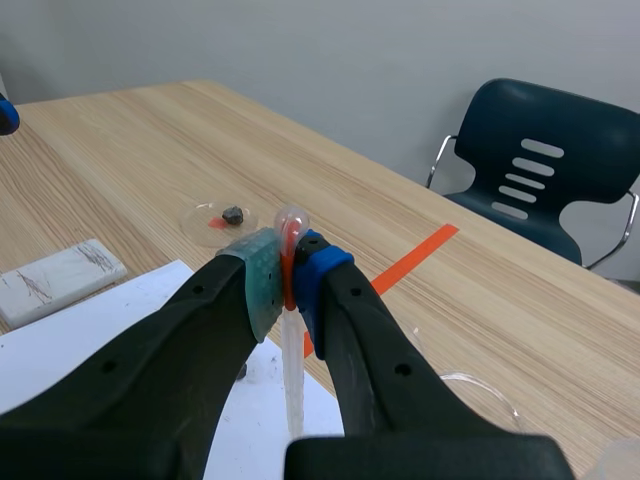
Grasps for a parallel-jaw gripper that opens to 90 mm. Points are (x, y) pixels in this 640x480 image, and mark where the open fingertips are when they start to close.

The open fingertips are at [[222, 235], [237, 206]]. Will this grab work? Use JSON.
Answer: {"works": true}

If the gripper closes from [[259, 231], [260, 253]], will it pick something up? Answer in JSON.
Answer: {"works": false, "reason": "misses"}

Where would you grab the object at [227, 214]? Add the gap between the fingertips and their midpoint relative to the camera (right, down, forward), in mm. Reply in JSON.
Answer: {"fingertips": [[212, 215], [254, 226]], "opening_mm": 54, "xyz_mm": [-113, -20, 477]}

